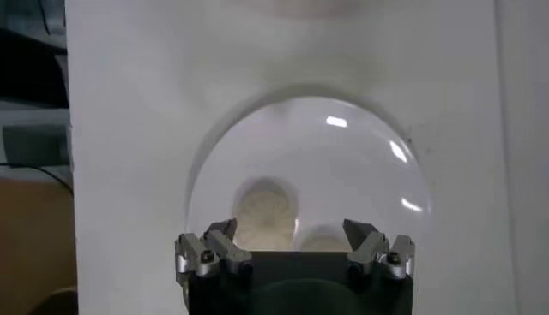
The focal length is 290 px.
Measure the straight-line distance from the spot at (117, 272) to the spot at (520, 273). Report lengths in centimeters.
about 56.3 centimetres
Camera-wise, the spot at (316, 244) or the spot at (39, 129), which is closer?
the spot at (316, 244)
How far away from the viewer does the spot at (520, 273) sit (centimeters)?
about 41.8 centimetres
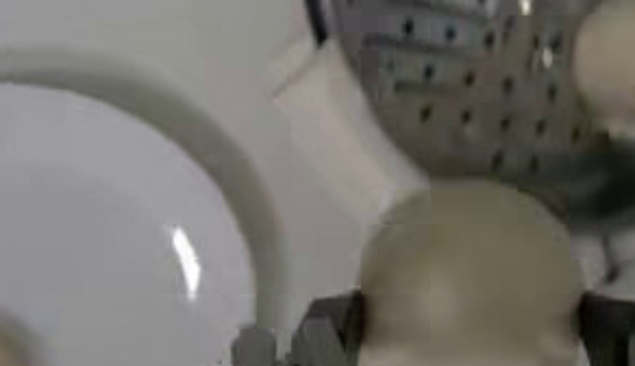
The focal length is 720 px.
Measure the straight-line distance from the spot at (346, 258) to the spot at (266, 64). Report lengths in centimeters.
about 16.4 centimetres
Camera-wise, the spot at (262, 94) or the spot at (483, 68), which is closer?
the spot at (483, 68)
How far away from the viewer does the spot at (64, 360) sit (centimeters)?
about 55.6 centimetres
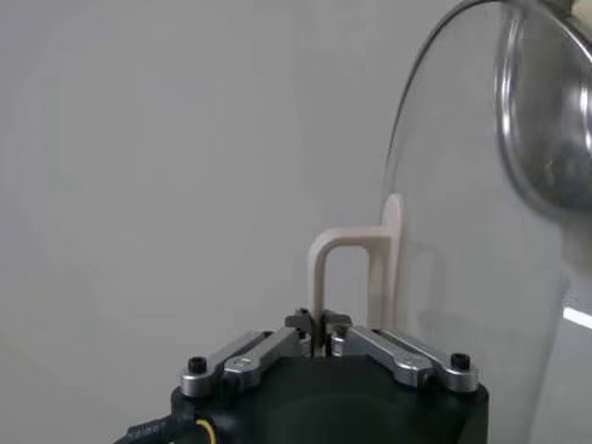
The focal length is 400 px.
Measure the straight-line distance from the spot at (65, 257) to the spot at (358, 293). Report lengths in centimeters.
about 42.5 centimetres
How far away from the viewer does the spot at (174, 98) sit (centimeters)?
about 52.5 centimetres
